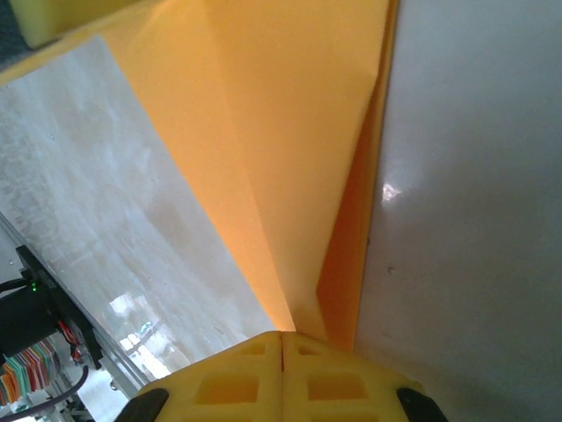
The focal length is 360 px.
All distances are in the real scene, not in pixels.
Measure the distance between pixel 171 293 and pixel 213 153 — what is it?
89 mm

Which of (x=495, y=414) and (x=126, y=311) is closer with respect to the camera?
(x=495, y=414)

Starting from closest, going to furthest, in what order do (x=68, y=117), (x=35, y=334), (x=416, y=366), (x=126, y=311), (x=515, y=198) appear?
1. (x=515, y=198)
2. (x=416, y=366)
3. (x=68, y=117)
4. (x=126, y=311)
5. (x=35, y=334)

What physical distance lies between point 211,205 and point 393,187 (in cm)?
5.5

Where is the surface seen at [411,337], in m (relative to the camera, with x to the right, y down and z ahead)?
(0.027, 0.026, 0.073)

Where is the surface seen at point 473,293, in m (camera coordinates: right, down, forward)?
(0.033, 0.014, 0.060)

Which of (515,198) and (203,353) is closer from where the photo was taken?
(515,198)

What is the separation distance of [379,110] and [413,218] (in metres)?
0.019

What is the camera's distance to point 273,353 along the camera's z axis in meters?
0.077

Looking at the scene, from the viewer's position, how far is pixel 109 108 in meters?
0.127

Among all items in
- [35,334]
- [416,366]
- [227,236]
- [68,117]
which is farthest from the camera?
[35,334]

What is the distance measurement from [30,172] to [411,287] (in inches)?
11.22

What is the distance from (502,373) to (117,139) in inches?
5.27

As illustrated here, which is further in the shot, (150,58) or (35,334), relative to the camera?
(35,334)

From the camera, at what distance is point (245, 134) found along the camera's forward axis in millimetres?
77

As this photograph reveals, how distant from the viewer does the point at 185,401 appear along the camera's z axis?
0.060 meters

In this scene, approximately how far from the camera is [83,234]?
8.74 inches

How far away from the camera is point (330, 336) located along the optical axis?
3.36 inches

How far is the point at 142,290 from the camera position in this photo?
0.183 m

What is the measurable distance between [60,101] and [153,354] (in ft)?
0.500

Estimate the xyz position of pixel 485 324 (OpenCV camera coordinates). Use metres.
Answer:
(0.035, 0.019, 0.061)

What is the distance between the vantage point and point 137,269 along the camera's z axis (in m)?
0.176

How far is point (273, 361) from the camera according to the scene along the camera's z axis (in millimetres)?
73
